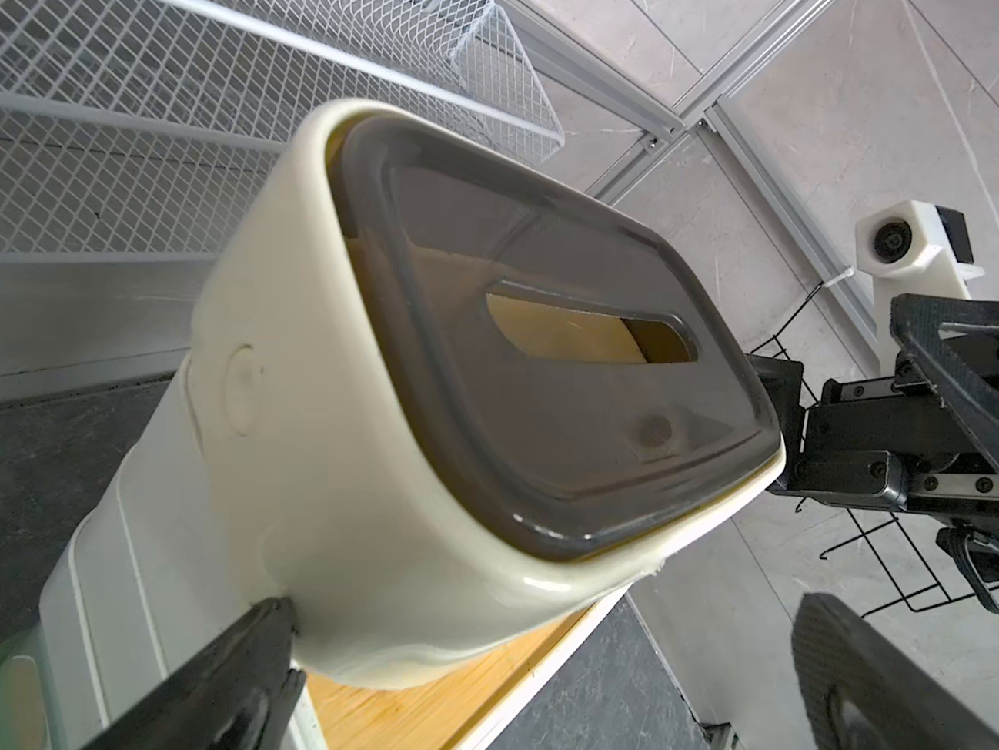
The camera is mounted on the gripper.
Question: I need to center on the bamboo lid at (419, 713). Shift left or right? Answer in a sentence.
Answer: The bamboo lid at (419, 713) is positioned to the gripper's left.

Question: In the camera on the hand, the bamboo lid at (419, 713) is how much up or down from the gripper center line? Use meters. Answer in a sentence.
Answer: In the tool frame, the up-or-down offset from the tool line to the bamboo lid at (419, 713) is 0.05 m down.

